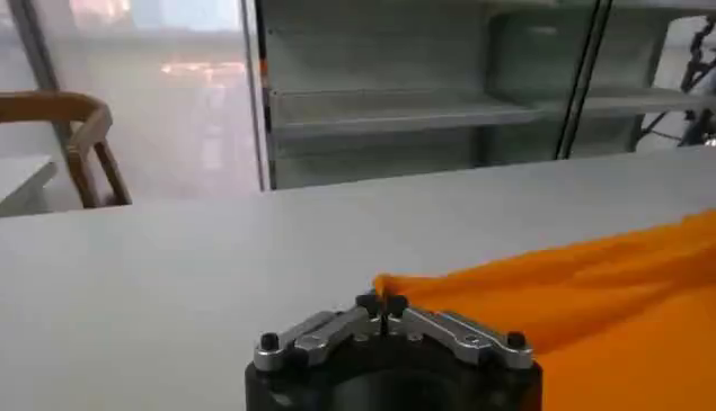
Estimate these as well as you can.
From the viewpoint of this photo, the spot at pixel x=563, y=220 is 44.3 cm away.
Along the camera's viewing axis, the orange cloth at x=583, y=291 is 30.6 cm out.
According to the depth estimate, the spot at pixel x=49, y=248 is 36.7 cm from the camera.
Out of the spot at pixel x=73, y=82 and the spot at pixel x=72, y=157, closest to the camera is the spot at pixel x=72, y=157.
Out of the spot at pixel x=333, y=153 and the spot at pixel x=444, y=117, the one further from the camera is the spot at pixel x=333, y=153.
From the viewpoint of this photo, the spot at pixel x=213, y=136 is 154.4 cm away.
